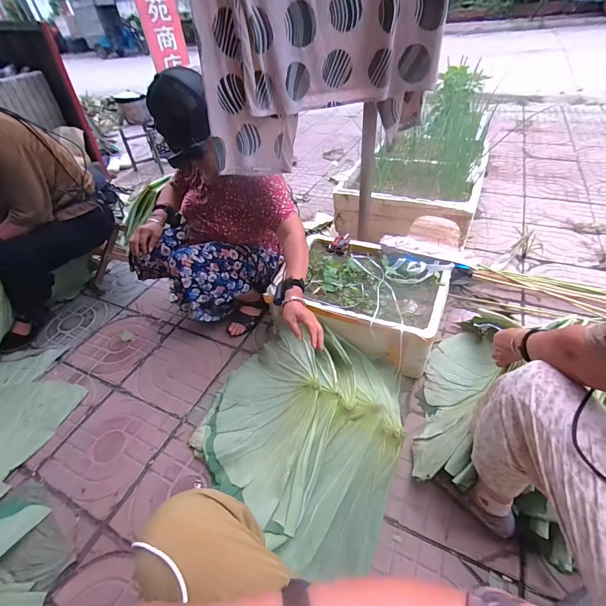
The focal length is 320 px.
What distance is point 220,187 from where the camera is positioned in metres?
1.055

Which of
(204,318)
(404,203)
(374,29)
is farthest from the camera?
(404,203)

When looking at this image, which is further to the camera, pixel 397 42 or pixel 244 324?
pixel 244 324

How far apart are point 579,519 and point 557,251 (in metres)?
1.533

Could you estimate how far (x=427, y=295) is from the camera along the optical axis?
3.541 feet

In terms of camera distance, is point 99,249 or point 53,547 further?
point 99,249

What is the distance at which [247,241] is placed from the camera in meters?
1.140

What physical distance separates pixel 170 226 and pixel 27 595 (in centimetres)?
108.3

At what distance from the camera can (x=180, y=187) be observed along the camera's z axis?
1252mm

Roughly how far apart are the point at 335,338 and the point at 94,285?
1.288 m

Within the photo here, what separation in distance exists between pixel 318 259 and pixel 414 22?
2.401 feet

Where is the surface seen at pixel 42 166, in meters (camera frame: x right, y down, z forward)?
(-0.922, -0.483, 1.147)

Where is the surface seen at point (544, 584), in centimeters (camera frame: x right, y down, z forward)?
(51.5, 60.2, 69.4)

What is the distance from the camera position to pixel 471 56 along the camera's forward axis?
2109mm

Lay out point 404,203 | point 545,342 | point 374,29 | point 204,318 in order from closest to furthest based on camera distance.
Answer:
point 545,342, point 374,29, point 204,318, point 404,203

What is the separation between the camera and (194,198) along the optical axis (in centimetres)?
115.5

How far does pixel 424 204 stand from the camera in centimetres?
138.9

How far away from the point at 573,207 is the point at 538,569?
78.36 inches

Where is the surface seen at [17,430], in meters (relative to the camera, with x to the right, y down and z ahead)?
(-0.900, 0.401, 1.023)

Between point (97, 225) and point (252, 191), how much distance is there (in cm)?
81.3

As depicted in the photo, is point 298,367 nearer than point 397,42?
No

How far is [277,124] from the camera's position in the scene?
747mm

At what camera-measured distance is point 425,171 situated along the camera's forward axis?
4.847 ft
